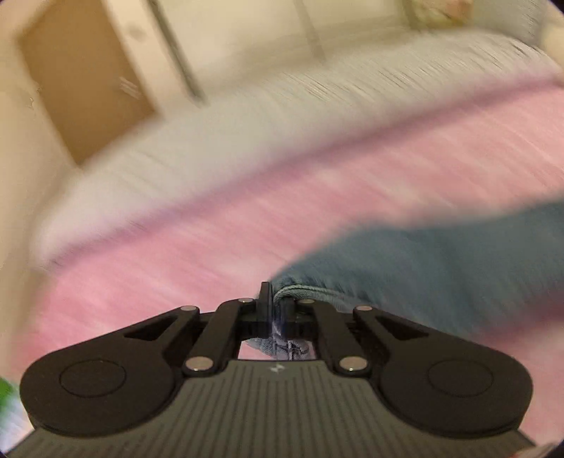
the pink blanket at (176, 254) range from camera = 45.8 centimetres.
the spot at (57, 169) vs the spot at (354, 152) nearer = The spot at (354, 152).
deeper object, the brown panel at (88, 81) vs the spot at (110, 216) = The brown panel at (88, 81).
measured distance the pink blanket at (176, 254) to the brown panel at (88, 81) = 182.9 centimetres.
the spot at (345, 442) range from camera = 3.5 centimetres.
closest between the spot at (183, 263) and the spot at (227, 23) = The spot at (183, 263).
